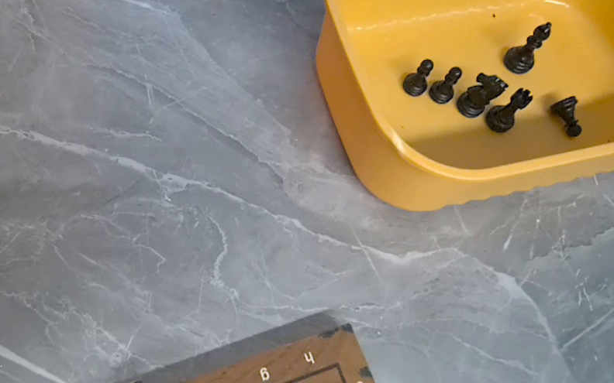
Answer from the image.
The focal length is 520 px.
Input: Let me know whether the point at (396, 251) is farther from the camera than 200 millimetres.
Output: yep
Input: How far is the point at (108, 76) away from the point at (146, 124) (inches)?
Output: 1.7 inches
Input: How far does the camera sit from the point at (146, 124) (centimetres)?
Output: 33.0 centimetres
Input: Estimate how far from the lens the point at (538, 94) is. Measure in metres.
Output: 0.415 metres
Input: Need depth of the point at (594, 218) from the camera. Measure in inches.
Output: 15.1 inches
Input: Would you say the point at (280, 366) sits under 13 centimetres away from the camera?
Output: nope
